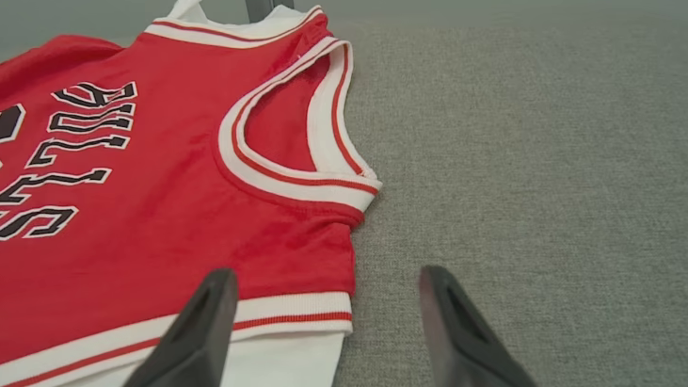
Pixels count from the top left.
How far is the point at x=553, y=255 from me, looking through this camera, in centimetres? Answer in JSON.
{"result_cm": 20.2}

How far is the point at x=507, y=203 from me, looking through this camera, in centimetres? Answer in JSON.
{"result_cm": 22.4}

How far is the point at x=600, y=254 from me, looking through this camera, in centimetres? Answer in JSON.
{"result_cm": 20.2}

How far is the point at x=24, y=96 from me, looking through this camera, in centimetres? Answer in JSON.
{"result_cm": 31.6}

How far is the point at x=392, y=86 from me, looking through this camera, in centimetres? Answer in JSON.
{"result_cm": 30.5}

How far is the point at x=367, y=80 from me, looking through this camera, in centimetres? Answer in JSON.
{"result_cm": 31.3}

At what distance from the camera does the point at x=287, y=273 appear, in centimetres? Answer in JSON.
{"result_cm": 18.8}

